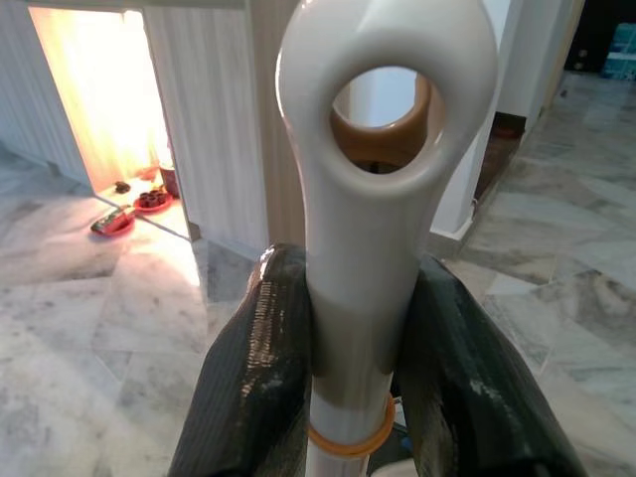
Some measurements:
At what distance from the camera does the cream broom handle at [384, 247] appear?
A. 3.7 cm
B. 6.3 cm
B

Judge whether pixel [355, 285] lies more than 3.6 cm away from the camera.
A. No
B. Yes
B

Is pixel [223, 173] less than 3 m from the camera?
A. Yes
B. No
A

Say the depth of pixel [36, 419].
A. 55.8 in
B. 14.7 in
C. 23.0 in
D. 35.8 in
D

